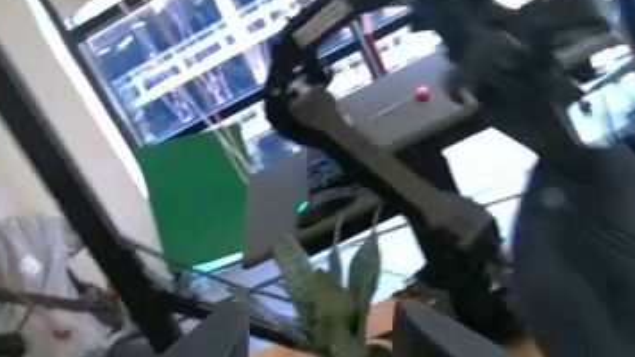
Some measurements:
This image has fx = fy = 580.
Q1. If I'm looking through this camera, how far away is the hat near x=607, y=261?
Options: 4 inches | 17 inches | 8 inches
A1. 17 inches

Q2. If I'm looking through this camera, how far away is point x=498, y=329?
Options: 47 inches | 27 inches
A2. 27 inches

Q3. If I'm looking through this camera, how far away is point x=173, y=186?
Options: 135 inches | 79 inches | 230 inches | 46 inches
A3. 135 inches

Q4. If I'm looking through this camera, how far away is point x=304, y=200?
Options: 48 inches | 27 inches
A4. 48 inches

